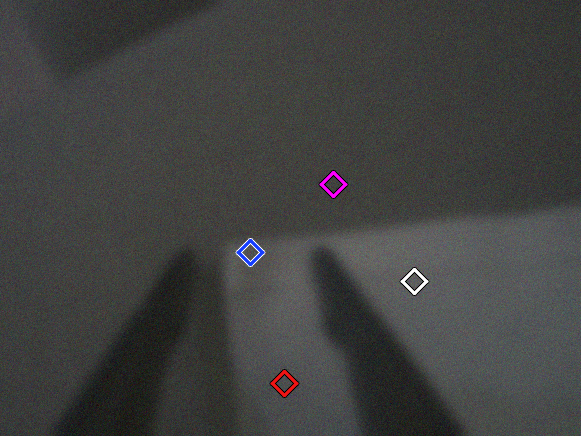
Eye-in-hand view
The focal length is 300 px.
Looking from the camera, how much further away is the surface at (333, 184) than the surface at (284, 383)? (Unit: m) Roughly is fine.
About 0.02m.

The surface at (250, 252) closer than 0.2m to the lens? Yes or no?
Yes.

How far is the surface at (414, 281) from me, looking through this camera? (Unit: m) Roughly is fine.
About 0.10m.

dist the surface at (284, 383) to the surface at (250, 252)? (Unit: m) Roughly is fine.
About 0.04m.

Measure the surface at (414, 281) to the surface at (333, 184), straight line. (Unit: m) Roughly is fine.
About 0.04m.

